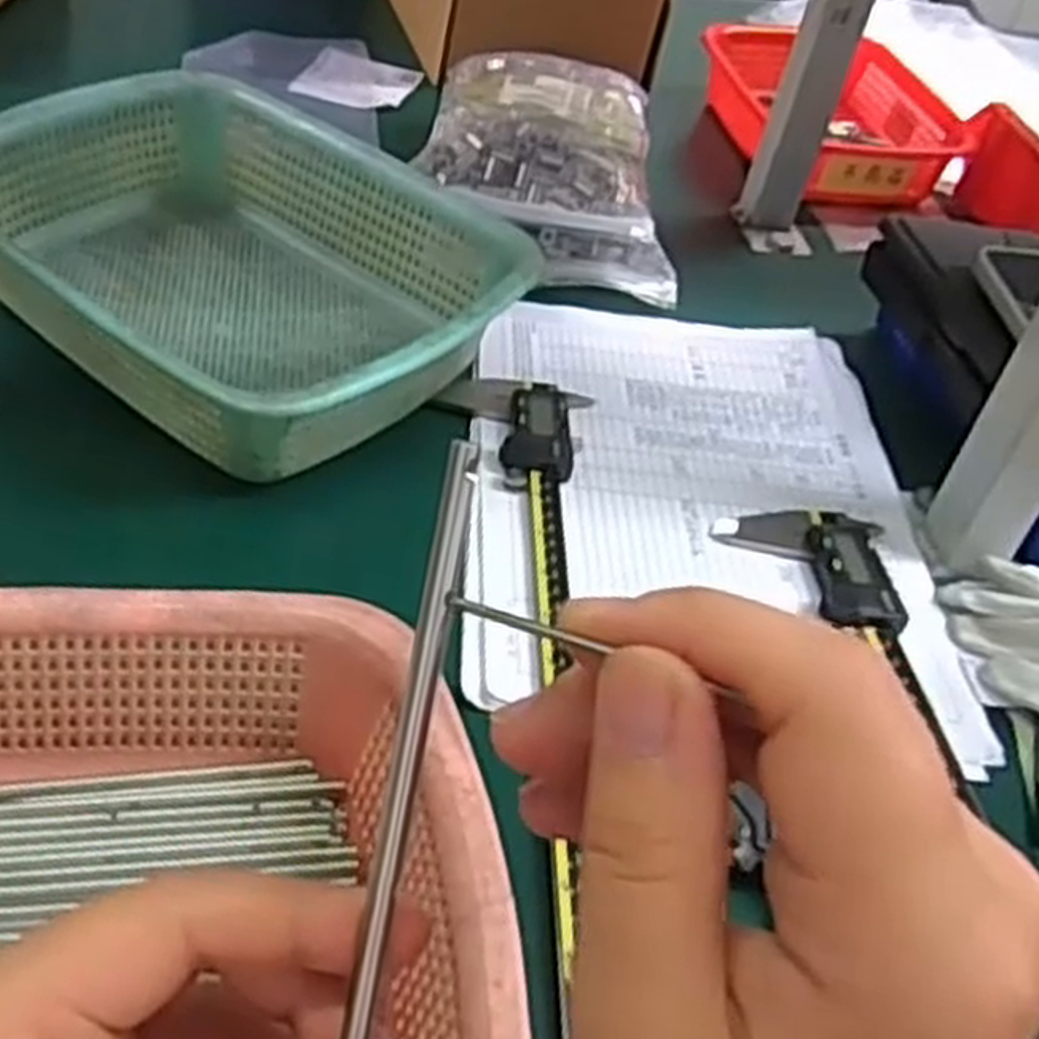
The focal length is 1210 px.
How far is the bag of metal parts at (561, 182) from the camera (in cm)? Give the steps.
Edges: (414, 164), (647, 164)
Actual span ≈ 15.0 cm
Span in the image = 647 − 414 = 233 px
Depth = focal length × actual span / span in the image = 1210 × 15.0 / 233 = 77.9 cm
